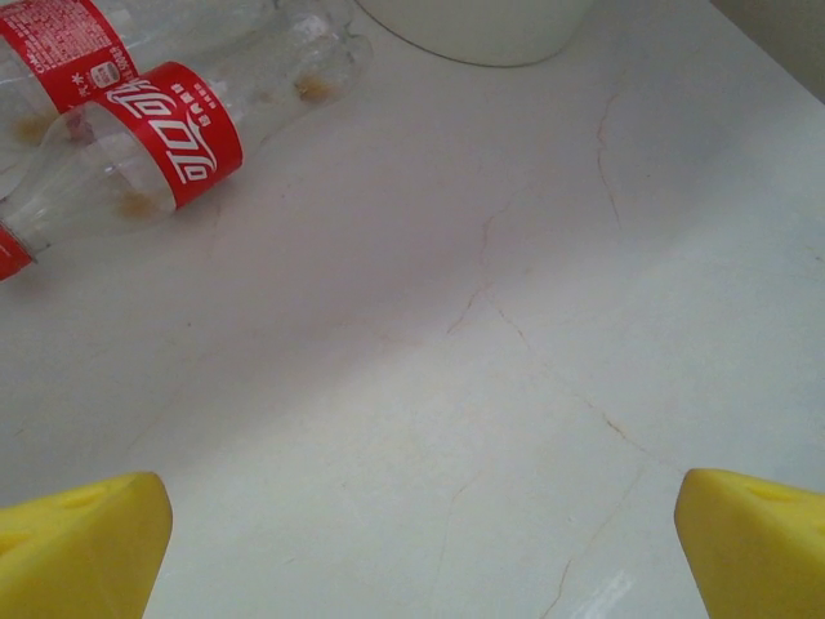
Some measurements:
**Reading the picture as a north-up map, is the bottle located at (126, 157) further south than the red cap located at (16, 257)?**
no

**As the camera sees it, are both 'the gripper isn't right of the bottle located at (126, 157)' and 'the bottle located at (126, 157) isn't left of the gripper' true?**
no

**If the gripper ignored the item closer to the image's bottom edge, which of the bottle located at (126, 157) or the red cap located at (16, 257) would it pick?**
the bottle

**To approach the red cap located at (16, 257) from its side facing away from the gripper, should you come in from the right or left, in the camera's view?**
left

